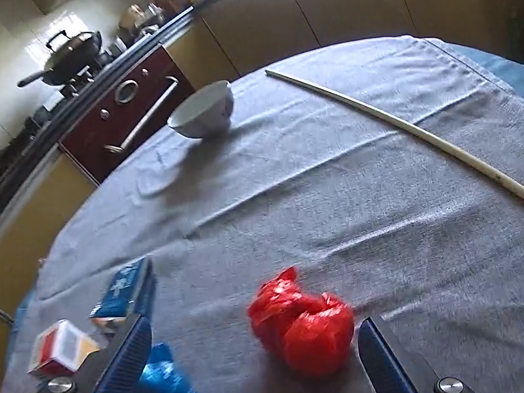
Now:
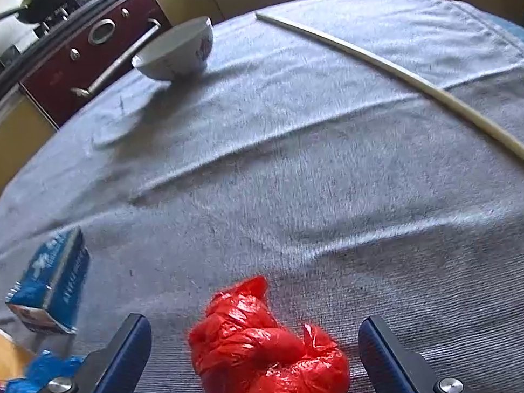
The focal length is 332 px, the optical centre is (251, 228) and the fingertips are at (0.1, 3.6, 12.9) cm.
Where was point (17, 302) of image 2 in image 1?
[102, 315]
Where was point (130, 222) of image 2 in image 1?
[187, 251]
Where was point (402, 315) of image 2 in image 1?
[389, 284]
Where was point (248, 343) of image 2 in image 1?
[287, 300]
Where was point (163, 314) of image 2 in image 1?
[222, 311]
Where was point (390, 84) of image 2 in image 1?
[375, 125]
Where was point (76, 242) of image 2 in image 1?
[147, 268]
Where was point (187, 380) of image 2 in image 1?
[246, 350]
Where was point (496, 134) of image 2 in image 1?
[453, 152]
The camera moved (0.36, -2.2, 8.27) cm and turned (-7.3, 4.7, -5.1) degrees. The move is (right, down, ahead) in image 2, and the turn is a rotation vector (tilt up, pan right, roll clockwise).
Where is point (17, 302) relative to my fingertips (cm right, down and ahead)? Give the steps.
In image 1: (102, 315)
Lens distortion: too large to triangulate
Estimated depth ~ 19.8 cm
Right of the camera ~ -17.5 cm
Down from the camera ~ 5.5 cm
From the fingertips = (right, down, depth) - fingertips = (-17.5, 5.5, 19.8) - (0.1, 3.6, 12.9) = (-17.6, 1.9, 6.9) cm
Between the fingers? no
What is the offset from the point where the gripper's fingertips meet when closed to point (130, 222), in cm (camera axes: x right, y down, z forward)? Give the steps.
In image 1: (187, 251)
Lens distortion: too large to triangulate
Estimated depth ~ 26.4 cm
Right of the camera ~ -10.1 cm
Down from the camera ~ -0.5 cm
From the fingertips = (right, down, depth) - fingertips = (-10.1, -0.5, 26.4) - (0.1, 3.6, 12.9) = (-10.2, -4.1, 13.5) cm
Between the fingers? no
